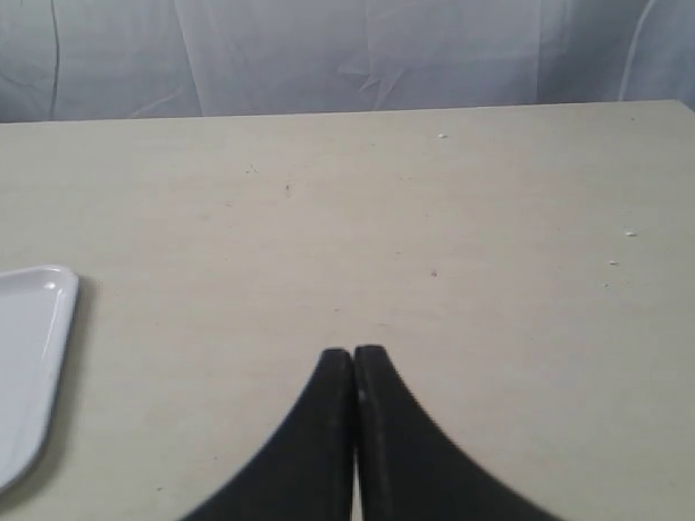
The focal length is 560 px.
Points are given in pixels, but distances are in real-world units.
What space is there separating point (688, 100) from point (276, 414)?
0.726 metres

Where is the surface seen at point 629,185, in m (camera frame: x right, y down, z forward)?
(0.254, -0.068, 0.505)

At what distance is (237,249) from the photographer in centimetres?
45.5

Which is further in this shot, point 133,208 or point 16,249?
point 133,208

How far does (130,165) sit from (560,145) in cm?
44.8

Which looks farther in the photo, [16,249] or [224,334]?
[16,249]

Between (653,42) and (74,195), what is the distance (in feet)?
2.325

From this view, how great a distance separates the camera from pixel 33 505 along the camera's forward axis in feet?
0.942

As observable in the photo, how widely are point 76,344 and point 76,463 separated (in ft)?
0.312

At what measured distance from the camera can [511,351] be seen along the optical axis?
1.159 feet

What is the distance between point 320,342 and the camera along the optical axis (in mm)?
367

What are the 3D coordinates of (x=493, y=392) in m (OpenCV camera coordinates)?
(0.085, 0.076, 0.329)

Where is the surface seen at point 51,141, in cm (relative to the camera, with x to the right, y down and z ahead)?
(-33.8, -13.7, 64.1)

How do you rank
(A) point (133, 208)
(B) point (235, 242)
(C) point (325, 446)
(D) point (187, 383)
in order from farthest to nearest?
(A) point (133, 208) > (B) point (235, 242) > (D) point (187, 383) > (C) point (325, 446)

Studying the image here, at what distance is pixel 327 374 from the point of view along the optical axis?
0.103 meters

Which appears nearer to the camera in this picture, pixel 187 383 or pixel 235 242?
pixel 187 383

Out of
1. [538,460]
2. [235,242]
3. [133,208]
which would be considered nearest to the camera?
[538,460]

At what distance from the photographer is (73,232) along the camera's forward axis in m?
0.486

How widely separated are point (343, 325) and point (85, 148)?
0.414m

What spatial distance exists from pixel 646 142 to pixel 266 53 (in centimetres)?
48.2

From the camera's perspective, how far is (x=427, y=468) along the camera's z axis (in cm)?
7.4

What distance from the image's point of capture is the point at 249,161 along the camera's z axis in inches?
22.84

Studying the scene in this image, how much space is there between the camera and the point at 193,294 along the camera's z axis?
0.412 m
